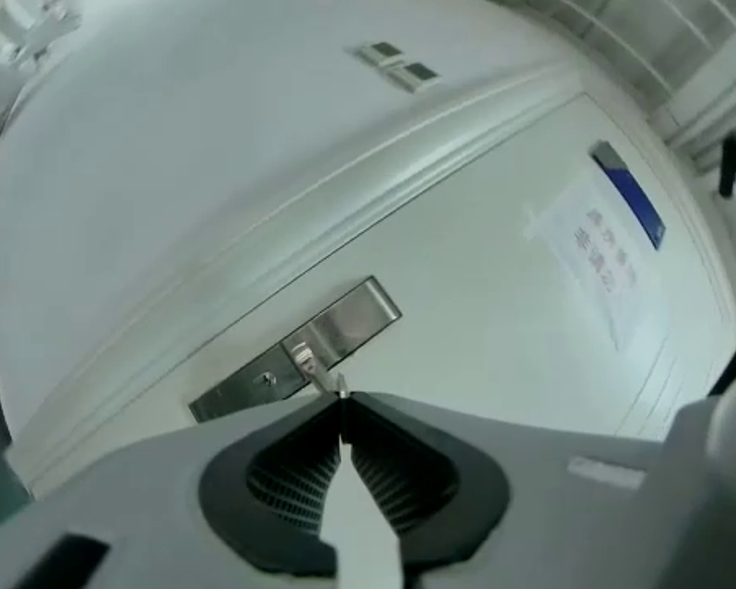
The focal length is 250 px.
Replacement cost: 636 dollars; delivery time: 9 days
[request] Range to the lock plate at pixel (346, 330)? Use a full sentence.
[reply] The estimated depth of the lock plate at pixel (346, 330) from the camera is 31.9 cm.
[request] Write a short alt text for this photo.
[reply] Gripper facing a white door's handle
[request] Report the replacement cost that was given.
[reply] The replacement cost is 636 dollars.
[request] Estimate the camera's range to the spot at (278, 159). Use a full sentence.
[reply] Looking through the camera, the spot at (278, 159) is about 35.0 cm away.
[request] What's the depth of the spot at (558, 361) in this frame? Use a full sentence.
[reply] Relative to the camera, the spot at (558, 361) sits at a depth of 34.0 cm.
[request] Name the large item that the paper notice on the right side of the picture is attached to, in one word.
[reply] Door
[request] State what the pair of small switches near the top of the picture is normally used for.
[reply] They are normally used to turn lights or other electrical devices on and off.
